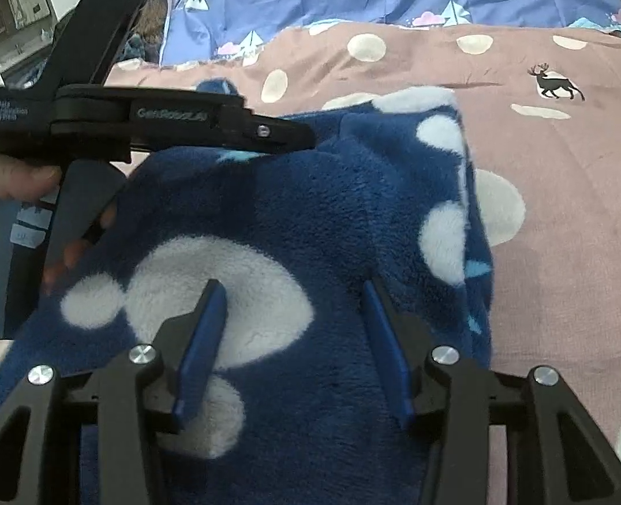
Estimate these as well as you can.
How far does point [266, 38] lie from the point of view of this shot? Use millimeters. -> Its depth is about 886 millimeters.
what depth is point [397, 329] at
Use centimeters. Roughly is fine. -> The depth is 9 centimeters.
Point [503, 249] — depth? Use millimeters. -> Looks like 178 millimeters.
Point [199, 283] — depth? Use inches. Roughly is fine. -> Close to 5 inches.
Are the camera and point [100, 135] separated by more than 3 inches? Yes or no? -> yes
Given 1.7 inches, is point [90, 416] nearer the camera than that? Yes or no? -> no
